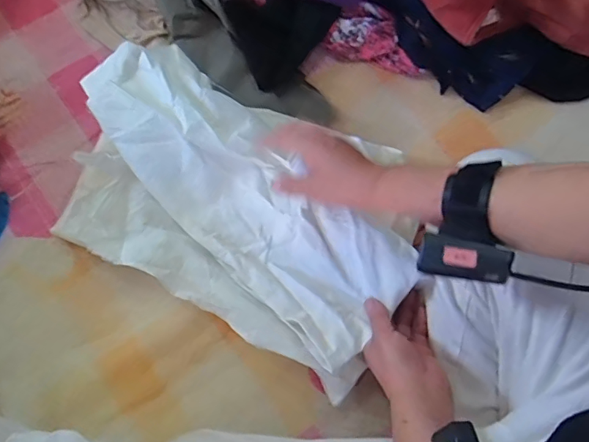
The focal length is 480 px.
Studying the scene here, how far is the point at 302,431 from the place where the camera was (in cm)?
53.6

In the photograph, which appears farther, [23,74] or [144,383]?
[23,74]

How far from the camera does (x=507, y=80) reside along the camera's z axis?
26.91 inches

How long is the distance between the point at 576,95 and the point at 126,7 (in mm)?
631

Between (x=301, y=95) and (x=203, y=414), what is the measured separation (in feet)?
1.371

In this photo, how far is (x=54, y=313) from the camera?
554mm

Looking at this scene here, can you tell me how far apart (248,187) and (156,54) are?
183 mm

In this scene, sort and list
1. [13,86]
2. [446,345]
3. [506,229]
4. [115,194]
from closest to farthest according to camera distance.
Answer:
1. [506,229]
2. [446,345]
3. [115,194]
4. [13,86]

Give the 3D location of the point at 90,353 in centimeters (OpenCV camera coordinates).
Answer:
(-23.5, 15.3, 54.4)

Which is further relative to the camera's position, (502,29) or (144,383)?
(502,29)

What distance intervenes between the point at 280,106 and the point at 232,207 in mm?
176

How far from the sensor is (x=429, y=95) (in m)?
0.679

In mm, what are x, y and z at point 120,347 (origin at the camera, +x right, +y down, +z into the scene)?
(-203, 147, 550)

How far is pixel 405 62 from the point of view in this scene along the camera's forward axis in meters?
0.676

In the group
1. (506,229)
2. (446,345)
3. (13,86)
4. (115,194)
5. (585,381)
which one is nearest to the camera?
(506,229)

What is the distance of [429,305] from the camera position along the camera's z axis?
1.695 ft

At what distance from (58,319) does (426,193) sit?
17.12 inches

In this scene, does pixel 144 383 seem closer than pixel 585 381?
No

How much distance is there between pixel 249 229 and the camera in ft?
1.790

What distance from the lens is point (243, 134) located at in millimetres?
531

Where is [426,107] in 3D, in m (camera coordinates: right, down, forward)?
(0.180, -0.156, 0.678)

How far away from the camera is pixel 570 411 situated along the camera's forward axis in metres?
0.433

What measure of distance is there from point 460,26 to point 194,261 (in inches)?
17.83
